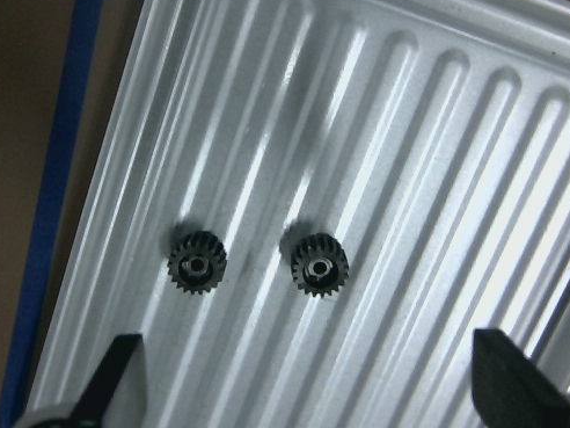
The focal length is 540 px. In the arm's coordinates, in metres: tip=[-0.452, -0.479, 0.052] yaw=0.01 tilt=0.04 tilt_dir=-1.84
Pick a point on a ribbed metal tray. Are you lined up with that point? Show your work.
Ribbed metal tray: pixel (330, 77)
Going straight down, the gripper lands at: (297, 285)
Gap right in the image ≈ 0.014 m
Gap up in the image ≈ 0.078 m
Image right, in the arm's axes = (cos(yaw), sin(yaw)) = (cos(0.01), sin(0.01)) = (1.000, 0.010)
Image up, in the arm's axes = (-sin(yaw), cos(yaw)) = (-0.010, 1.000)
Move = gap right · image right + gap up · image up = 0.014 · (1.000, 0.010) + 0.078 · (-0.010, 1.000) = (0.013, 0.078) m
Goal = tip + move = (-0.452, -0.479) + (0.013, 0.078) = (-0.439, -0.401) m
Length of the move = √(0.013² + 0.078²) = 0.079 m
Lined up (within 0.02 m)? 0.079 ≥ 0.02, so no
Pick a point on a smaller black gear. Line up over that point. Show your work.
Smaller black gear: pixel (197, 262)
Going straight down, the gripper lands at: (297, 285)
Gap right in the image ≈ -0.039 m
Gap up in the image ≈ 0.007 m
Image right, in the arm's axes = (cos(yaw), sin(yaw)) = (cos(0.01), sin(0.01)) = (1.000, 0.010)
Image up, in the arm's axes = (-sin(yaw), cos(yaw)) = (-0.010, 1.000)
Move = gap right · image right + gap up · image up = -0.039 · (1.000, 0.010) + 0.007 · (-0.010, 1.000) = (-0.039, 0.007) m
Goal = tip + move = (-0.452, -0.479) + (-0.039, 0.007) = (-0.491, -0.472) m
Length of the move = √((-0.039)² + 0.007²) = 0.040 m
Lined up before moving (within 0.02 m)? 0.040 ≥ 0.02, so no
